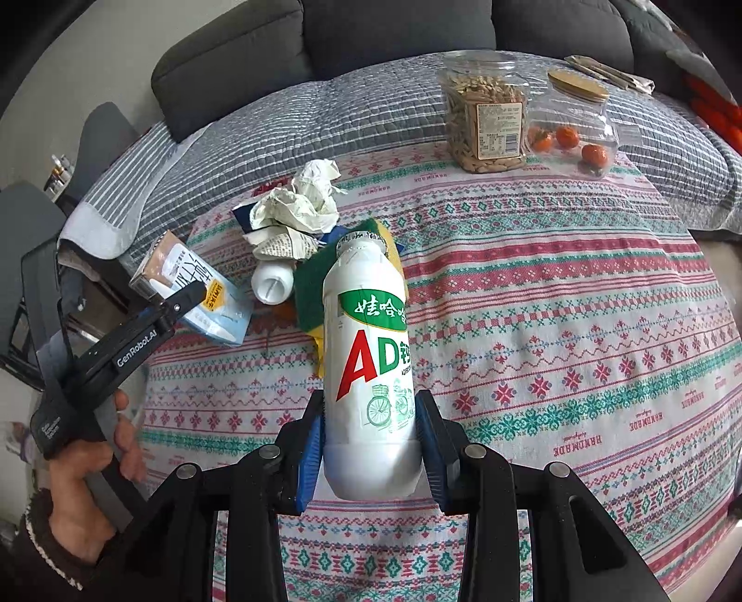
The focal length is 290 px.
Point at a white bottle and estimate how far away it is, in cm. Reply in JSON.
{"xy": [372, 446], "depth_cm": 8.9}
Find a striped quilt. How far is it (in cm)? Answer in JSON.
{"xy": [573, 329], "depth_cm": 18.7}
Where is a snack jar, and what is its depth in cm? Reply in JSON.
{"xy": [485, 92], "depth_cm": 20.6}
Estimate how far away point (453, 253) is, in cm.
24.4
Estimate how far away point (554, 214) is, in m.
0.24
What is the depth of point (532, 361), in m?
0.18
